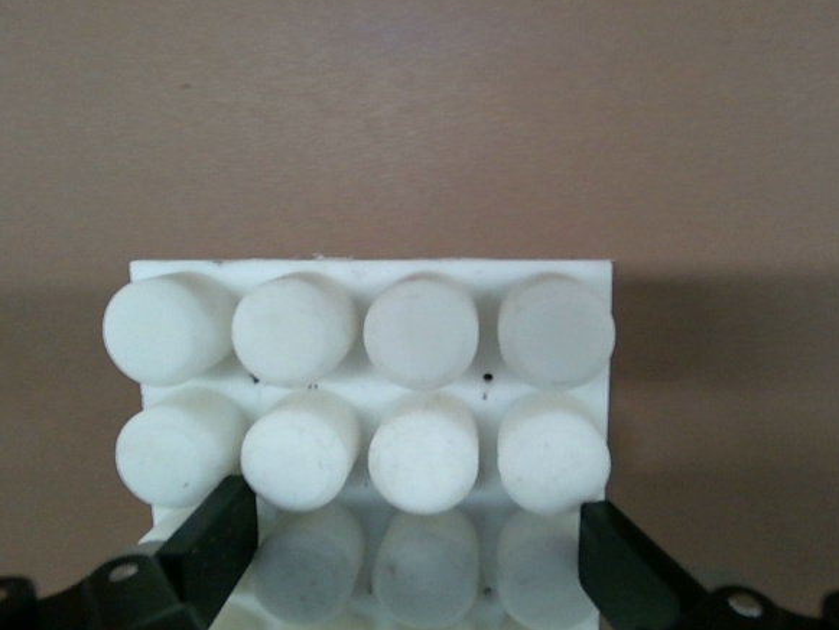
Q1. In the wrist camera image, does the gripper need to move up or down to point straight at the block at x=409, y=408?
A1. up

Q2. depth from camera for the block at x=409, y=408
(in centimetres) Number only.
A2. 13.0

